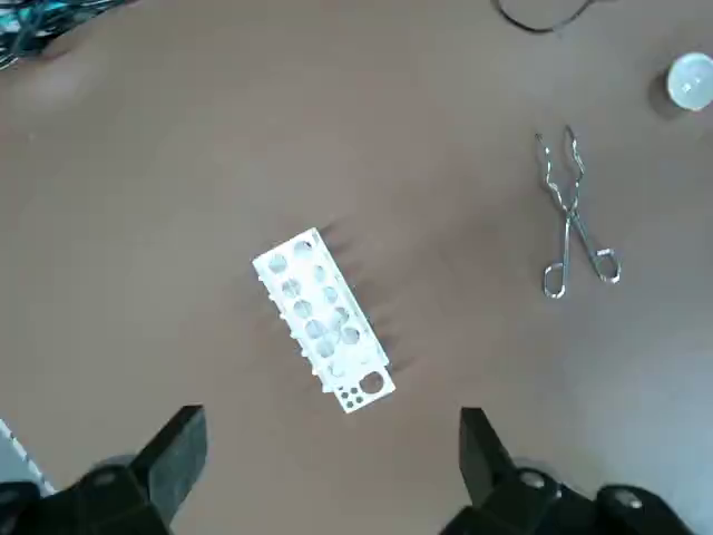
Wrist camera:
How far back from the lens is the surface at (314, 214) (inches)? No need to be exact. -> About 23 in from the camera.
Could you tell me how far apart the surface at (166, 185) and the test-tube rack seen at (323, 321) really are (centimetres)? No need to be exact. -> Somewhere around 29 cm.
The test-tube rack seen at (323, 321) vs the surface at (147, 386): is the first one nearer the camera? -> Yes
